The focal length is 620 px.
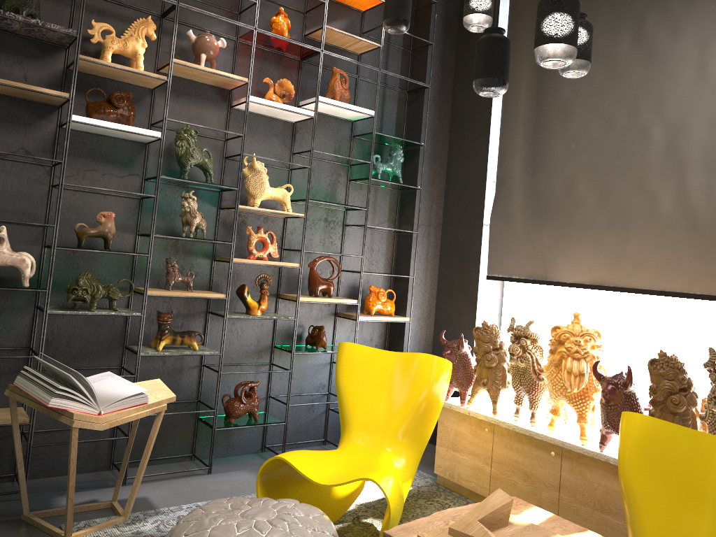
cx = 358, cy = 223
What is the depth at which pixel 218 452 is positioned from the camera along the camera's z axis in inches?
158

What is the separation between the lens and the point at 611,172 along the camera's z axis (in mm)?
3791

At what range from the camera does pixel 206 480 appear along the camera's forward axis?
361 cm

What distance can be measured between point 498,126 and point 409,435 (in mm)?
2505

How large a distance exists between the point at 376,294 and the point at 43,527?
8.20 feet

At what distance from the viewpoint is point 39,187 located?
340cm

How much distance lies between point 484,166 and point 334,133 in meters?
1.15

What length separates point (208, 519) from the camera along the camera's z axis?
2.22 meters

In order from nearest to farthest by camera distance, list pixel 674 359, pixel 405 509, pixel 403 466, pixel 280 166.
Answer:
pixel 674 359 → pixel 403 466 → pixel 405 509 → pixel 280 166

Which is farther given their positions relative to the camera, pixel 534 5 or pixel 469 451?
pixel 534 5

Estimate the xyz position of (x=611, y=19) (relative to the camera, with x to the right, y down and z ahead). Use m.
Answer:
(1.60, -1.29, 3.91)

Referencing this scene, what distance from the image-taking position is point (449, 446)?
379cm

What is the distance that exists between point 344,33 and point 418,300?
2058mm

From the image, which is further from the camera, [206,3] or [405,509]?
[206,3]

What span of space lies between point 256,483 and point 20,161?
2.11m

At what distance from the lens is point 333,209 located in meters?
4.55

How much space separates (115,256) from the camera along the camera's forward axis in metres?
3.64

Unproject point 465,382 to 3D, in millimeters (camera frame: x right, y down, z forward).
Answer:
(649, 962, 3740)

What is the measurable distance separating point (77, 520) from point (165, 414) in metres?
0.72

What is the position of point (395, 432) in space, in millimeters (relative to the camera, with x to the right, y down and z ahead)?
(191, 1067, 3159)

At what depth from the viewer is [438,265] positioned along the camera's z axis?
4.92m

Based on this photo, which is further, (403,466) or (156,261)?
(156,261)

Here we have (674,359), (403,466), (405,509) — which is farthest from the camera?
(405,509)
